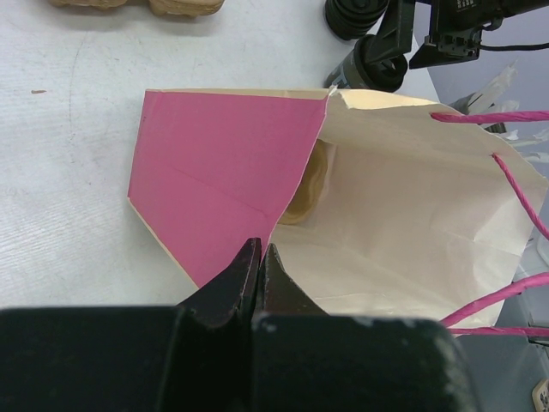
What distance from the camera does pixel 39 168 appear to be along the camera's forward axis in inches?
12.70

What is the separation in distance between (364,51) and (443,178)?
0.252 meters

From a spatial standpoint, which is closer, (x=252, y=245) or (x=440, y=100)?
(x=252, y=245)

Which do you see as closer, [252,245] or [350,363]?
[350,363]

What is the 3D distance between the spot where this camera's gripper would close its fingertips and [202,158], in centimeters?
7.2

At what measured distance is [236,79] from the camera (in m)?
0.460

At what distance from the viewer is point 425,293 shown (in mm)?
288

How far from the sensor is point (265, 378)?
1.16 inches

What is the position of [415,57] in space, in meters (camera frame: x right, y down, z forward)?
(0.176, -0.188, 0.413)

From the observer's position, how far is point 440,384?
2.9 centimetres

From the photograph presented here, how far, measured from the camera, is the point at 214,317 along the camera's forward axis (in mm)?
70

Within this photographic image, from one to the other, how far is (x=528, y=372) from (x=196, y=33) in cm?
89.5

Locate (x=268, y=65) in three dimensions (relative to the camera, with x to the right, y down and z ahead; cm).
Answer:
(-0.6, -21.1, 49.3)

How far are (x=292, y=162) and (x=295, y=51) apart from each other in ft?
1.500

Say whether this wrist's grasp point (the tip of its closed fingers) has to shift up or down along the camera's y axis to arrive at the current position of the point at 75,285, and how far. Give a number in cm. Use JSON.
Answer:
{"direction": "down", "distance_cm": 5.5}

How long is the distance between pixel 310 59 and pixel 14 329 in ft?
1.879

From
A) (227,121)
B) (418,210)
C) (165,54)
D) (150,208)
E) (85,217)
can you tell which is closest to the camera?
(227,121)

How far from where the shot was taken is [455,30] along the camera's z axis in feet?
1.214

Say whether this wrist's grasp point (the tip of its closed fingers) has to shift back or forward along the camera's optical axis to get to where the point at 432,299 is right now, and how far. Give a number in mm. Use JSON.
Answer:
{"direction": "forward", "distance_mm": 130}

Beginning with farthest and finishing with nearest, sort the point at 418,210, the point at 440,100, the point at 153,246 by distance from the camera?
the point at 440,100 → the point at 153,246 → the point at 418,210

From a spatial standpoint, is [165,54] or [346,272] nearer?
[346,272]

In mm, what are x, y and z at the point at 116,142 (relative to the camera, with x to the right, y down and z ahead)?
(-170, -74, 364)

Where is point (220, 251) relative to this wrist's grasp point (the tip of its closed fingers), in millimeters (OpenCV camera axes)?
(-21, 3, 14)

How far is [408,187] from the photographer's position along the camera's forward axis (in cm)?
30.9

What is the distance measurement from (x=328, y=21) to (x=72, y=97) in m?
0.425

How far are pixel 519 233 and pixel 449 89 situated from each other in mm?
611

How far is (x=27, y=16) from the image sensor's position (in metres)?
0.341
